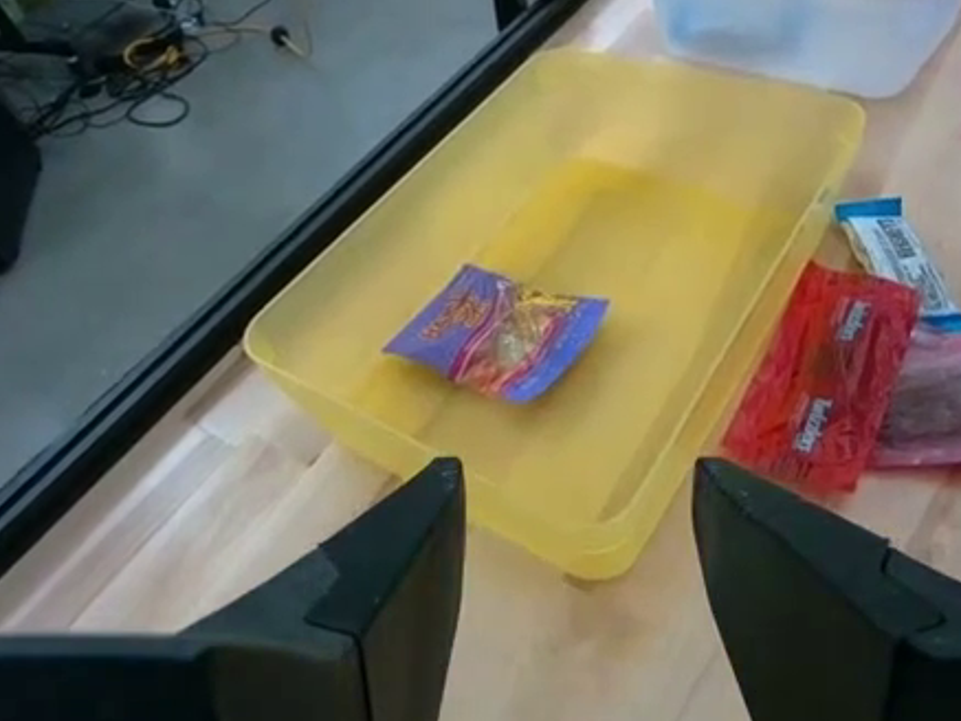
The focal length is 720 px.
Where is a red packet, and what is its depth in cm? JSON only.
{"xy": [805, 423], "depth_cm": 29.2}
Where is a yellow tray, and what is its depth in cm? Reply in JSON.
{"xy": [630, 183], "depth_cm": 42.3}
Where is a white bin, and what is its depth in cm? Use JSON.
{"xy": [834, 25], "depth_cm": 42.0}
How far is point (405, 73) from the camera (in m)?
2.267
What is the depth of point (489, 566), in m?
0.289
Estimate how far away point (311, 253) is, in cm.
42.3
